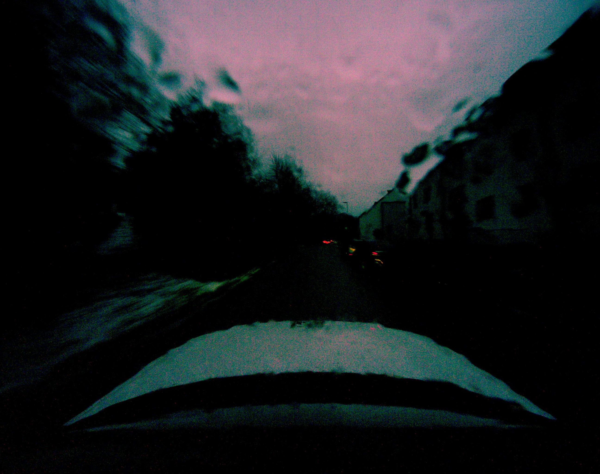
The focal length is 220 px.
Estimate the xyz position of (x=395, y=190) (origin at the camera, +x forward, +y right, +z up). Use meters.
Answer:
(39.97, 16.34, 7.87)

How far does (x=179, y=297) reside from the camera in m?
5.28

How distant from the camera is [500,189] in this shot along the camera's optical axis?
1340cm

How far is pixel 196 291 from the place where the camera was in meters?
5.71

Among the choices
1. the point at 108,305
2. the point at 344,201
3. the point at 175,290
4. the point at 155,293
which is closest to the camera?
the point at 108,305

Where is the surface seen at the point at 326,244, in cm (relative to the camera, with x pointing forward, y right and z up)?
(6680, 663, -265)

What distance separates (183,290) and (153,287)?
84cm

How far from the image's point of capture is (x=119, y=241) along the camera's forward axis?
12.1m

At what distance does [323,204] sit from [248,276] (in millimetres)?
18847

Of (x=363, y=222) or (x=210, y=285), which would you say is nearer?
(x=210, y=285)

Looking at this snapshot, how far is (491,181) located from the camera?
1413 centimetres

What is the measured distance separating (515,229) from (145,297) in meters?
17.1

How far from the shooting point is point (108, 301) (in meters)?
4.77

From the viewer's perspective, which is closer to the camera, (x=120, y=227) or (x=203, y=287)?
(x=203, y=287)

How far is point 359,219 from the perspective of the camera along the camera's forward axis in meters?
41.2

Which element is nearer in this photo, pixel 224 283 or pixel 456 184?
pixel 224 283

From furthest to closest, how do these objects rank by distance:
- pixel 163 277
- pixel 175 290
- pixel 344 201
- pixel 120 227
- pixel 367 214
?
pixel 367 214 > pixel 344 201 > pixel 120 227 > pixel 163 277 > pixel 175 290

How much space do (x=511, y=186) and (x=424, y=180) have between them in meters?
10.7

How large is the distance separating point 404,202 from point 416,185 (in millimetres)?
14411

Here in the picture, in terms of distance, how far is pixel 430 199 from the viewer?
71.3 feet

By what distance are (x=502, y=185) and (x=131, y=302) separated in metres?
18.0

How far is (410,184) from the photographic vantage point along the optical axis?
2633 centimetres

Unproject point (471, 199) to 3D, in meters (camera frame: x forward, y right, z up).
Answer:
(16.02, 11.93, 2.58)
